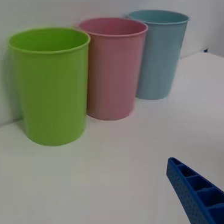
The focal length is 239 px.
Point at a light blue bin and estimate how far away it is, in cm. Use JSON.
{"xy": [161, 53], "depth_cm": 61.9}
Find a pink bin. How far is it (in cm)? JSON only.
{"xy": [112, 66], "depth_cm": 53.6}
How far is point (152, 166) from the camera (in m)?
0.481
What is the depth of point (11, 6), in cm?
49.2
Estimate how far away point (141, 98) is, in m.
0.705
